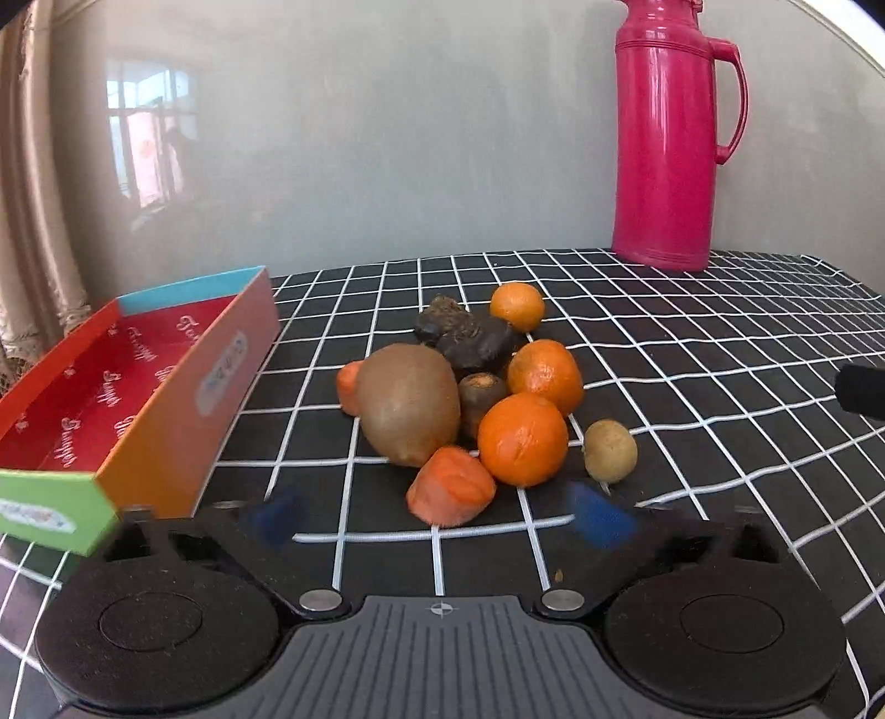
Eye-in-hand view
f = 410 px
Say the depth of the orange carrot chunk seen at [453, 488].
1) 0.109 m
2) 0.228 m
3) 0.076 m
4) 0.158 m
4) 0.158 m
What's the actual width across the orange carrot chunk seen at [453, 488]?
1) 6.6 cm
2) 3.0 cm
2) 3.0 cm
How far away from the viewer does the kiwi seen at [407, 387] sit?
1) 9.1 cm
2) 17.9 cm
2) 17.9 cm
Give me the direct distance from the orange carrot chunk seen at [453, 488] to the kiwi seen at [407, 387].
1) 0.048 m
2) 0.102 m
1) 0.048 m
